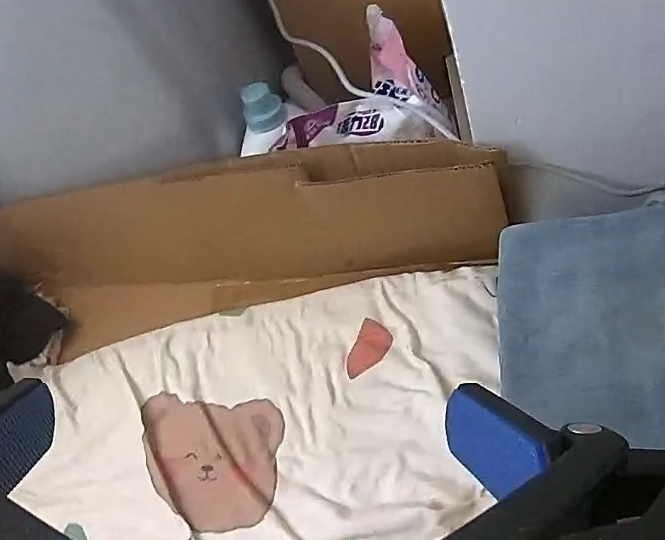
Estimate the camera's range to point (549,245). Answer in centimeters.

About 62.2 cm from the camera.

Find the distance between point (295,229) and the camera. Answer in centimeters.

Roughly 80.4 cm from the viewpoint.

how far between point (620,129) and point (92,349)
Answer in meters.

Around 0.806 m.

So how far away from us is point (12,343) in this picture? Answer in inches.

Estimated at 36.2 in.

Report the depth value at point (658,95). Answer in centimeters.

Depth: 58.7 cm.

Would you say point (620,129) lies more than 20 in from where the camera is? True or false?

true

